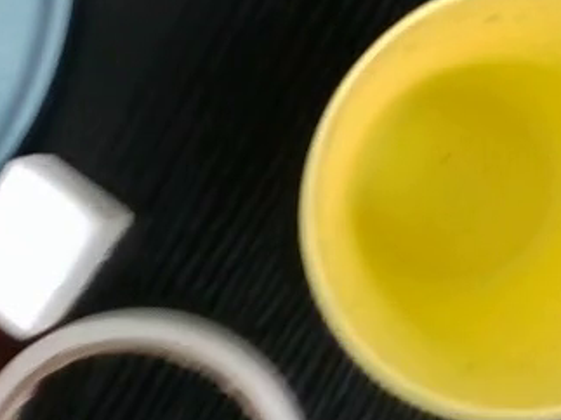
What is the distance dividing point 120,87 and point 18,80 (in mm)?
31

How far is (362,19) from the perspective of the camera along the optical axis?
319 mm

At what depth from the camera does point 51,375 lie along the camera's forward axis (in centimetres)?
32.1

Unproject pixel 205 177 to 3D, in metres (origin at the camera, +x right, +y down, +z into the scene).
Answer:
(-0.022, -0.010, 0.319)

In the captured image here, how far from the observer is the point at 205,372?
0.315m

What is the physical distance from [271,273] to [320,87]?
5.7 centimetres

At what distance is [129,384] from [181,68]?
0.322 ft

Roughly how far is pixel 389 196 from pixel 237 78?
0.060m

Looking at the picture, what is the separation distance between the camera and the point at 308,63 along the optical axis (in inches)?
12.55

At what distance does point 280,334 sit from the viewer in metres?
0.315

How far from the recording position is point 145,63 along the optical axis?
1.060 ft

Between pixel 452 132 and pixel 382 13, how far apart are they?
0.043m

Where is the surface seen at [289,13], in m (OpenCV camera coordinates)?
(0.003, -0.059, 0.322)

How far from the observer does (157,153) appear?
321 mm

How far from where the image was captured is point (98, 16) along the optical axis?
32.1 centimetres

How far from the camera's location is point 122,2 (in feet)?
1.062

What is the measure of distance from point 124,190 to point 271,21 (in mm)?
67

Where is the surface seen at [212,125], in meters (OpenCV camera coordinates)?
(-0.020, -0.025, 0.322)
